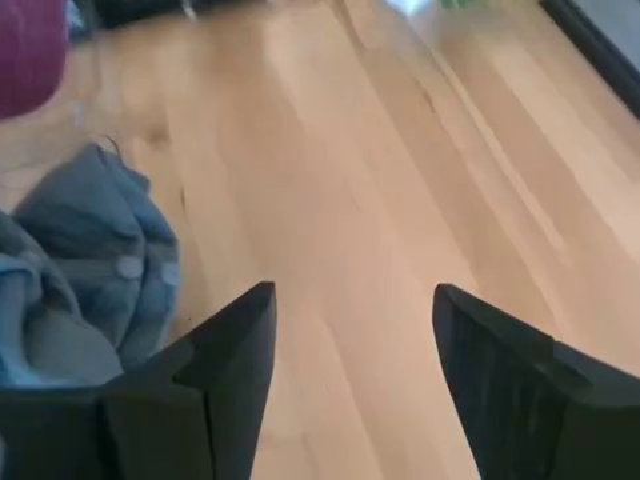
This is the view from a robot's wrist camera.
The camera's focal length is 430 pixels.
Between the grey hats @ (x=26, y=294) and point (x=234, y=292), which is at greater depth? point (x=234, y=292)
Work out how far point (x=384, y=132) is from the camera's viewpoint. about 47.0 cm
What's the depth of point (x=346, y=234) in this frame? about 42.3 cm
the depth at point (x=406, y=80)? about 49.8 cm
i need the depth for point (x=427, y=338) about 37.7 cm
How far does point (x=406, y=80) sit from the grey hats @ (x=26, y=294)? about 42.9 cm
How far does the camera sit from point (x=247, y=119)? about 48.8 cm
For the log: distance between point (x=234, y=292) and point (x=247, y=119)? about 20.3 cm
